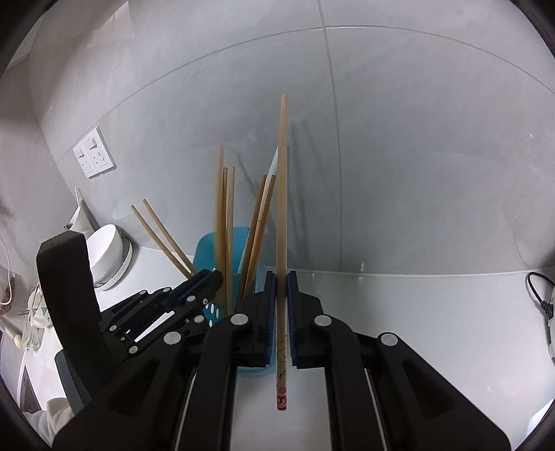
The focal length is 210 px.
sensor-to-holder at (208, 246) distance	0.268 metres
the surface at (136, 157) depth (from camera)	0.270 metres
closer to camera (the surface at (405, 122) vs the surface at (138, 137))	the surface at (405, 122)
